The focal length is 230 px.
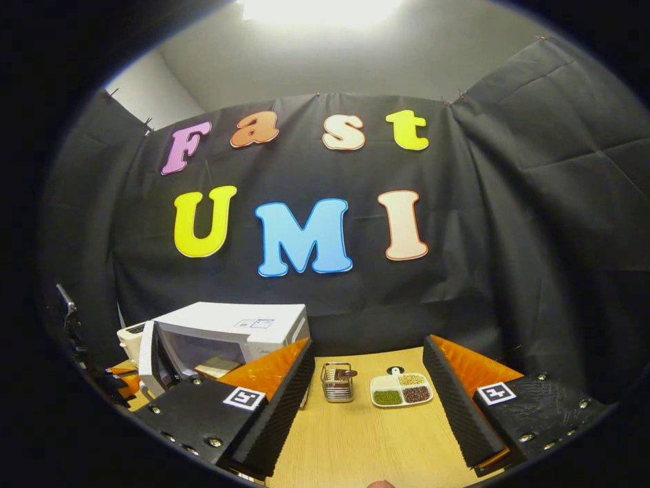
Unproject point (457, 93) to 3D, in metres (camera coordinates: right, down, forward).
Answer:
(0.670, -0.974, 0.792)

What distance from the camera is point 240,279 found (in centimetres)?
79.3

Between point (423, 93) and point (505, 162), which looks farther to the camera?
point (423, 93)

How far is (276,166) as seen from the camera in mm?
847

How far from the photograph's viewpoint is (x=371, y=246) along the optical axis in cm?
80.7

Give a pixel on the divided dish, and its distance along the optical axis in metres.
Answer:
(402, 390), 0.420 metres

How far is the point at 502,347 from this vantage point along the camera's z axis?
1.899 ft

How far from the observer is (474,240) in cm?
72.9

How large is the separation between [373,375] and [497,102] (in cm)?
124.8

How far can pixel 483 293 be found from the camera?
68.2 centimetres

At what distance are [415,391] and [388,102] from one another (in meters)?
1.340

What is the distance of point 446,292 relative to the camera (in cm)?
75.7

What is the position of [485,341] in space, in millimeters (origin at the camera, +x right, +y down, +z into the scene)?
(619, 452, 629)

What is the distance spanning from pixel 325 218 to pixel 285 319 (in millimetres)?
449

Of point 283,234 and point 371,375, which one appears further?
point 283,234

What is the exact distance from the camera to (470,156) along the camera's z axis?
76.7 centimetres

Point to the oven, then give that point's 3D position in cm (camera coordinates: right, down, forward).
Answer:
(225,327), at (-24.3, 21.7, 45.1)

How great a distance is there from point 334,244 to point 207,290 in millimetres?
555

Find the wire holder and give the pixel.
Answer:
(336, 382)
